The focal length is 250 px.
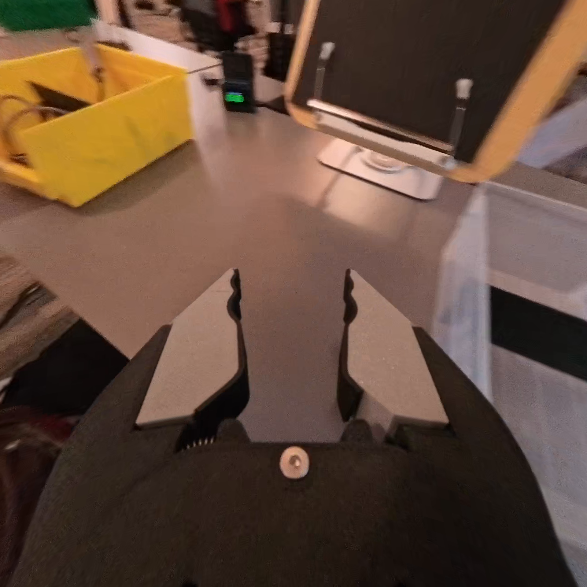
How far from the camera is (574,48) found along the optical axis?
271 mm

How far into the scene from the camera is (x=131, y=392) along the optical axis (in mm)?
67

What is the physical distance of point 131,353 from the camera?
243mm

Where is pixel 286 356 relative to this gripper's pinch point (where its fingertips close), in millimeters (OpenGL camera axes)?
(-6, -80, -102)

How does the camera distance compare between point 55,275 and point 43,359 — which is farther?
point 43,359

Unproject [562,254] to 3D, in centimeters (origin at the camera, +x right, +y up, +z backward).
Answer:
(33.1, 4.8, -30.3)

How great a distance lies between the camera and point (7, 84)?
37.8cm

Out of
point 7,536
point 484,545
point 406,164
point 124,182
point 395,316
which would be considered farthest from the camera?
point 406,164

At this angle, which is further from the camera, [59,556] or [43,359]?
[43,359]

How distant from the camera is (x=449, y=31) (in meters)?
0.303

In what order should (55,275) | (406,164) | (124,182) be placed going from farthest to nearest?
(406,164) > (124,182) > (55,275)

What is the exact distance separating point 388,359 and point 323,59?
0.455m

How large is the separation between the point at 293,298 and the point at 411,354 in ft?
0.718

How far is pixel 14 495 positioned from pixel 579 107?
2.731 metres

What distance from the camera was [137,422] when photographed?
6.0cm

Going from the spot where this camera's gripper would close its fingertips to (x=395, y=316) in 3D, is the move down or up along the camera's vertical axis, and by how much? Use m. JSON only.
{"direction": "down", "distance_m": 0.024}

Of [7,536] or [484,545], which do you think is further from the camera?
[7,536]

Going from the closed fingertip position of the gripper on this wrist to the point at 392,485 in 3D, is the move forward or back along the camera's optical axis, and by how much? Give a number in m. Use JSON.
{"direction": "back", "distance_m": 0.106}

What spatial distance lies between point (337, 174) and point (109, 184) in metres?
0.378

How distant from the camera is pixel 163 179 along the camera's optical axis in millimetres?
406

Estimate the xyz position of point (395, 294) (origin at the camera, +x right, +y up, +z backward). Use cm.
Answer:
(12.8, -0.1, -31.0)

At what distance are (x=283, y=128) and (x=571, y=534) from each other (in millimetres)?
698

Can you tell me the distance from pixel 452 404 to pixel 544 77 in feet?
1.424

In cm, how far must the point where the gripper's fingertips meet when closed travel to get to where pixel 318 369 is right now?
13.6

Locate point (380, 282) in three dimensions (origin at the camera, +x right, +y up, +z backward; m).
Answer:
(0.113, 0.015, -0.320)

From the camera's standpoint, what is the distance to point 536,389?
0.255 metres

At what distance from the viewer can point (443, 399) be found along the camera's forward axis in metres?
0.067
